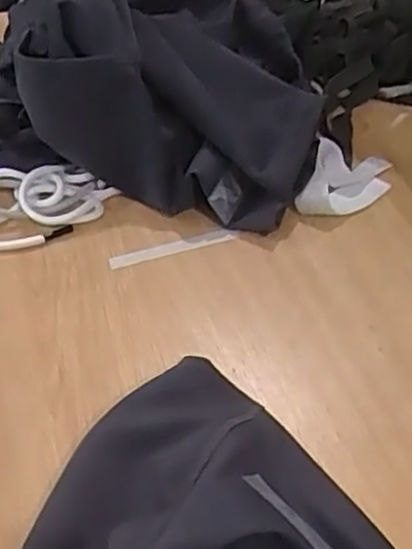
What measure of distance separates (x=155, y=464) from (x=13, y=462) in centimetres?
8.5

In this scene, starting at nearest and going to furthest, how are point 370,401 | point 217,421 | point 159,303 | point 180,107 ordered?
1. point 217,421
2. point 370,401
3. point 159,303
4. point 180,107

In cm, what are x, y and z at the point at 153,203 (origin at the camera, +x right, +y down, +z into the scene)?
(-4.2, -5.5, 54.4)

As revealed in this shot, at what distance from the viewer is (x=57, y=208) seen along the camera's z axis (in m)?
0.523

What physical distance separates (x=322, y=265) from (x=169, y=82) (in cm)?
17.6

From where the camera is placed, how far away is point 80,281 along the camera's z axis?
0.482 metres

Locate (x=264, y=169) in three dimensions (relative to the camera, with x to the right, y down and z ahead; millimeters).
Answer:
(41, -74, 496)

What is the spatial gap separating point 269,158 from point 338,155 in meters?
0.068

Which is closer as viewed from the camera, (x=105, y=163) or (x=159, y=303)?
(x=159, y=303)

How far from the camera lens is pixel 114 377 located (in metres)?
0.422

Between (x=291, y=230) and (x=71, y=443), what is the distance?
23.1 cm

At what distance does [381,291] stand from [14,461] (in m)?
0.264

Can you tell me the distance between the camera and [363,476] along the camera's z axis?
37.0 cm

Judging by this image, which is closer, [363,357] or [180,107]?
[363,357]

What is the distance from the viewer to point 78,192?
0.536 meters

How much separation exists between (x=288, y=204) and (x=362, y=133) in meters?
0.127

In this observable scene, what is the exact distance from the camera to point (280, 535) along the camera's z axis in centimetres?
30.0

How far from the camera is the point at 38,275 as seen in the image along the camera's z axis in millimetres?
488

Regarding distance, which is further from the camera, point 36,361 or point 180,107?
point 180,107

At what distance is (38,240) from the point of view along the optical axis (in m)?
0.506

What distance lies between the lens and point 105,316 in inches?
18.03

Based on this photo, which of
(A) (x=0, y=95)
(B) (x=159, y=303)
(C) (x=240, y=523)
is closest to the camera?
(C) (x=240, y=523)

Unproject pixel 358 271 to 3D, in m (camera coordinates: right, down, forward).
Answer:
(0.106, -0.001, 0.484)
